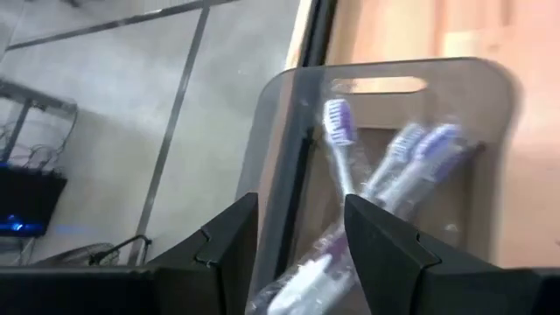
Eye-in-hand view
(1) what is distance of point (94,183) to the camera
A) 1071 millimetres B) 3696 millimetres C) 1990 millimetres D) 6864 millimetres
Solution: C)
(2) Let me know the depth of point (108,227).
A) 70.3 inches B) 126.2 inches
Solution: A)
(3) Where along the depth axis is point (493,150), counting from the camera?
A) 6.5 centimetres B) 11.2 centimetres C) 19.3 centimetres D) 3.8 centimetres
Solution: C)
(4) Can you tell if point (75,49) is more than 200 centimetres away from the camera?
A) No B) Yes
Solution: B)
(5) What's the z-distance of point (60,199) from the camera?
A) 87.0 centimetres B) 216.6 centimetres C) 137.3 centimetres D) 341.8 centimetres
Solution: B)
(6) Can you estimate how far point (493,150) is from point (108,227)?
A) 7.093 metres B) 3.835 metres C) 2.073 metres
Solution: C)
